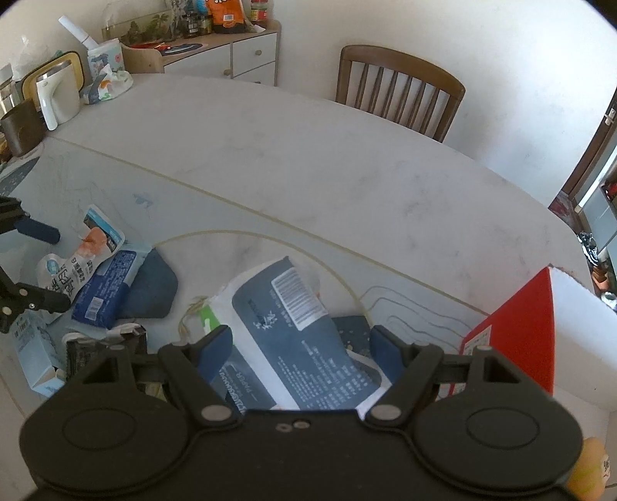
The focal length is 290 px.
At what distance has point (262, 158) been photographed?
0.323 meters

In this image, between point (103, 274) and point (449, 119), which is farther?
point (449, 119)

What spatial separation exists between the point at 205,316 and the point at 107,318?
0.278 feet

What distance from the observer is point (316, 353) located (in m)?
0.138

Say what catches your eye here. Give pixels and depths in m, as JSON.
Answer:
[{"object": "navy-and-white tissue pack", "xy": [293, 327], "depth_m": 0.145}]

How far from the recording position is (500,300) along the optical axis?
0.775ft

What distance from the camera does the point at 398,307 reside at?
0.224 metres

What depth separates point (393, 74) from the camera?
2.713 ft

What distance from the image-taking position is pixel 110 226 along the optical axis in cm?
21.2

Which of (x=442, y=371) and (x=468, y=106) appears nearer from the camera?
(x=442, y=371)

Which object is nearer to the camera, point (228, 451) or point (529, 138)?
point (228, 451)

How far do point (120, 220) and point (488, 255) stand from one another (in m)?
0.394

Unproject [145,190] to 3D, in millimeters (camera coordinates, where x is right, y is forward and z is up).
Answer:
(-175, 279, 82)

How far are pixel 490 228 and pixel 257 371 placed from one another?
0.309 meters

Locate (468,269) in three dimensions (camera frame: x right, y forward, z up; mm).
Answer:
(167, 254, -5)

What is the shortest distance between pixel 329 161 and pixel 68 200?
0.337 m

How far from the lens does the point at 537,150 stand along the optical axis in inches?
29.04

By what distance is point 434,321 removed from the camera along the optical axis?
21.9cm
